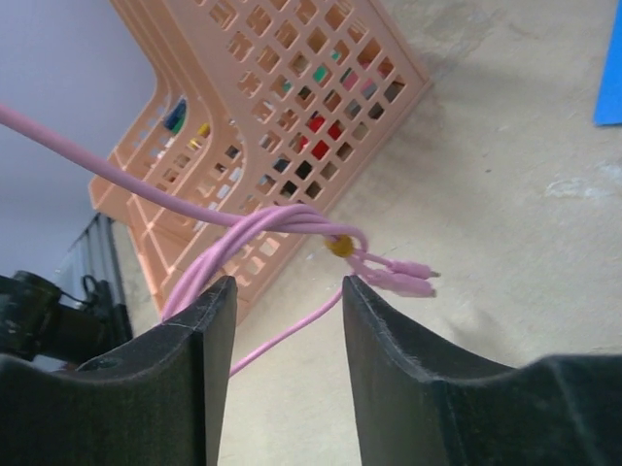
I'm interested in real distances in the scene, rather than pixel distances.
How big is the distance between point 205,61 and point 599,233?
0.824 ft

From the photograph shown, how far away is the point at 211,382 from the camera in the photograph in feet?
0.337

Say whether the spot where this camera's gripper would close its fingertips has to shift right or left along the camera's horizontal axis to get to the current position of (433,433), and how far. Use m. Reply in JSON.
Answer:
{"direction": "right", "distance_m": 0.025}

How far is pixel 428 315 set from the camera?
0.900 feet

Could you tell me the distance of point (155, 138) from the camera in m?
0.506

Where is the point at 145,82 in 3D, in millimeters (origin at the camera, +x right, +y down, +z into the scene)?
(-268, -244, 673)

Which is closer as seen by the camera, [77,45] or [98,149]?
[77,45]

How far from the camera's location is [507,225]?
0.879 feet

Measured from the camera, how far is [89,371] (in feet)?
0.215

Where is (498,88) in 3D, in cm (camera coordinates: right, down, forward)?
(14.0, -10.8, 32.1)

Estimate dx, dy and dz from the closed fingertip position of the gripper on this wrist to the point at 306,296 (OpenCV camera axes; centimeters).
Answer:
(0.4, 3.5, 19.8)

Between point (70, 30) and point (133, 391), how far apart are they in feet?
2.308

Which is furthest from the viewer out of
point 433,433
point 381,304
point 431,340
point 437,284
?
point 437,284

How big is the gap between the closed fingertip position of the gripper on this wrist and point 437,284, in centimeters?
15.9

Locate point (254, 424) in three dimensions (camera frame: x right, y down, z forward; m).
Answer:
(-0.044, 0.148, 0.321)

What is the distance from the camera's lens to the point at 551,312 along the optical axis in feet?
0.758

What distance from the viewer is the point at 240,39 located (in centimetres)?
28.1

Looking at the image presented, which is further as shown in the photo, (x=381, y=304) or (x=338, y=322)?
(x=338, y=322)

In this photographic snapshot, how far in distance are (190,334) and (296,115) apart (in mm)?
253

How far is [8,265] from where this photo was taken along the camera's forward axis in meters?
0.710

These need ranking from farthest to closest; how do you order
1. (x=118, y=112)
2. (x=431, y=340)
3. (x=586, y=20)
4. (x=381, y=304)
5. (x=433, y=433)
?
(x=118, y=112), (x=586, y=20), (x=381, y=304), (x=431, y=340), (x=433, y=433)

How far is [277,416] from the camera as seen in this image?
0.311 m

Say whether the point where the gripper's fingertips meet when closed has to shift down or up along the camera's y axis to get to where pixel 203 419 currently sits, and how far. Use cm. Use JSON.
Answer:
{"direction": "down", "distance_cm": 2.5}

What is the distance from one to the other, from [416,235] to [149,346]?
9.84 inches

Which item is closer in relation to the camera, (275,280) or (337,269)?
(337,269)

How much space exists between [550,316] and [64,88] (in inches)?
27.28

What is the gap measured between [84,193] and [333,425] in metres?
0.628
